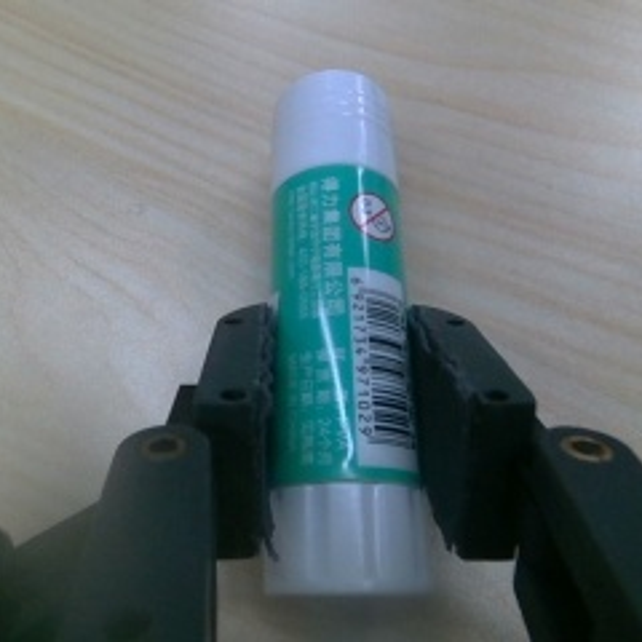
The glue stick @ (x=349, y=522) — how wide is it in reality in cm? Round it.
=> 2 centimeters.
Give me the range from the camera to the glue stick @ (x=349, y=522).
[a] 16 centimeters
[b] 11 centimeters
[c] 8 centimeters
=> c
